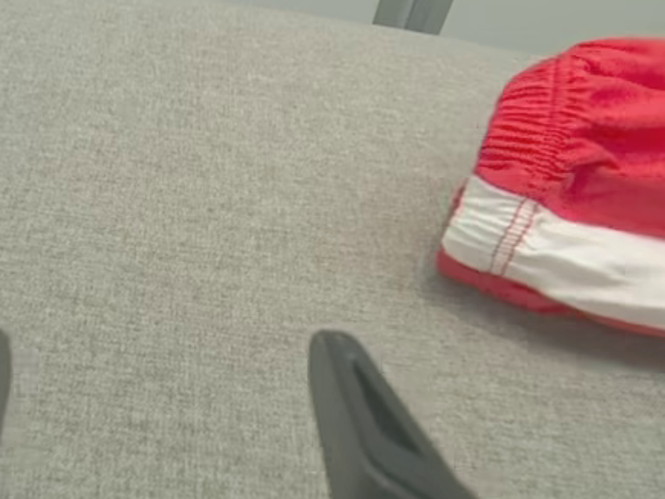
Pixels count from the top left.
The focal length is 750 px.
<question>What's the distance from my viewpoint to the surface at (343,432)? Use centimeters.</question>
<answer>9.0 cm</answer>
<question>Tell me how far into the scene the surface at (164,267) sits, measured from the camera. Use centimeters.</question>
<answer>20.7 cm</answer>
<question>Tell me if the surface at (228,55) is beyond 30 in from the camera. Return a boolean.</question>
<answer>False</answer>
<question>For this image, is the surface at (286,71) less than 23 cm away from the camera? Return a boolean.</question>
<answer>False</answer>
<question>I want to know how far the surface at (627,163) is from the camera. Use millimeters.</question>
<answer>218 mm</answer>
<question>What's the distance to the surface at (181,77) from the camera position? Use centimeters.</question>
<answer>29.8 cm</answer>
